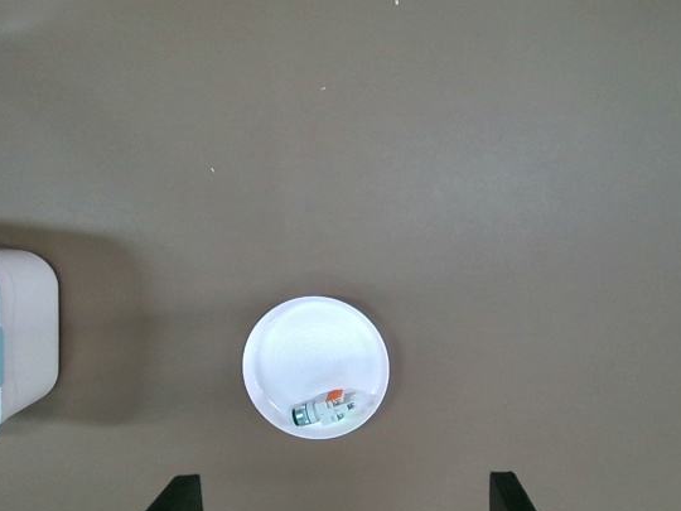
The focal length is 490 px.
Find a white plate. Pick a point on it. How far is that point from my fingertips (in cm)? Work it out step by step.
Where the fingertips would meet: pixel (346, 482), depth ≈ 16.4 cm
White plate: pixel (315, 346), depth ≈ 62.1 cm
Ahead = object depth - fingertip depth = 62.1 - 16.4 = 45.7 cm
Right of the fingertips ≈ -6.9 cm
Down from the fingertips ≈ -0.7 cm
Total distance = √(ahead² + right² + down²) = √(45.7² + (-6.9)² + (-0.7)²) = 46.2 cm
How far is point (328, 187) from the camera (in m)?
0.60
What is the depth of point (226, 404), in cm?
64.1
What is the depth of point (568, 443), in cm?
63.2
